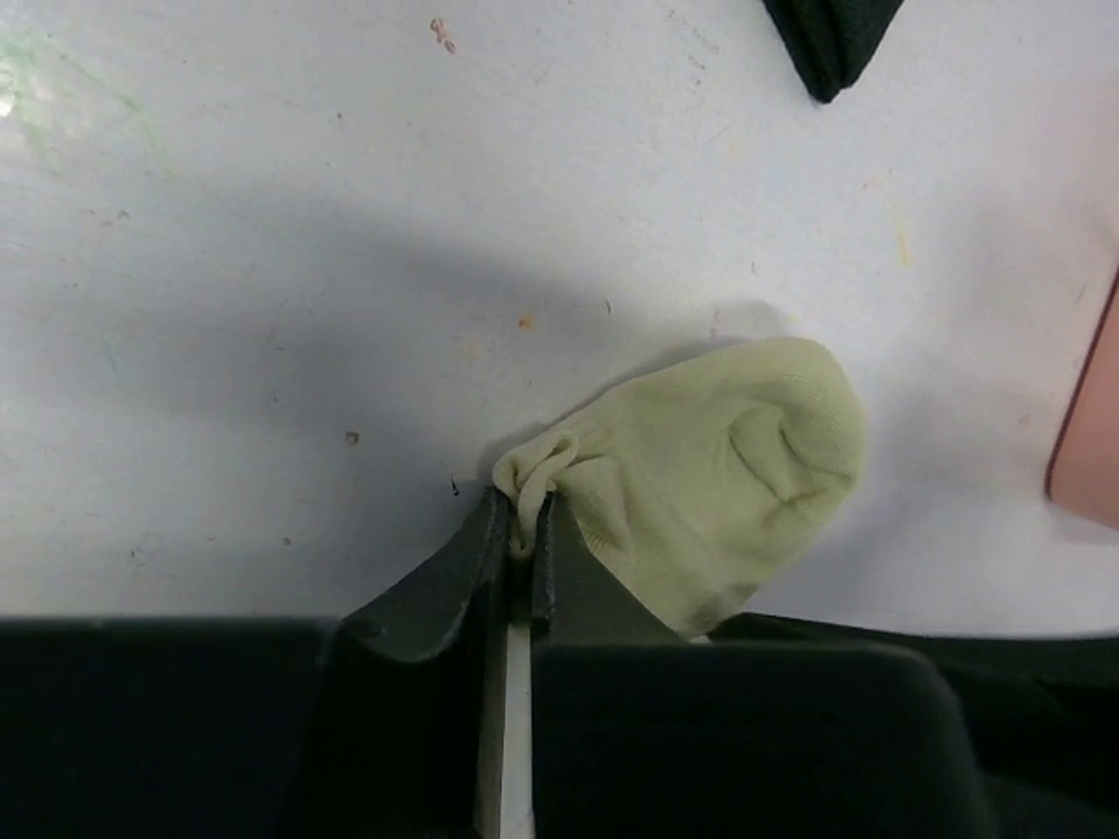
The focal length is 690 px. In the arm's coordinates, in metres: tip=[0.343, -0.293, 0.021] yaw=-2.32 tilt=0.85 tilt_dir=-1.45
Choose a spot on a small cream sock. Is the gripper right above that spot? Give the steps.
Small cream sock: at (708, 467)
Where the gripper would land: (508, 493)
Gap right in the picture ≈ 0.050 m
Gap up in the picture ≈ 0.000 m
Picture right, in the arm's axes = (cos(yaw), sin(yaw)) = (cos(-2.32), sin(-2.32)) = (-0.681, -0.732)
Picture up, in the arm's axes = (-sin(yaw), cos(yaw)) = (0.732, -0.681)
Move = gap right × picture right + gap up × picture up = 0.050 × (-0.681, -0.732) + 0.000 × (0.732, -0.681) = (-0.034, -0.037) m
Target = tip + move = (0.343, -0.293) + (-0.034, -0.037) = (0.309, -0.330) m
Length of the move = √((-0.034)² + (-0.037)²) = 0.050 m
Lined up (within 0.02 m)? 0.050 ≥ 0.02, so no
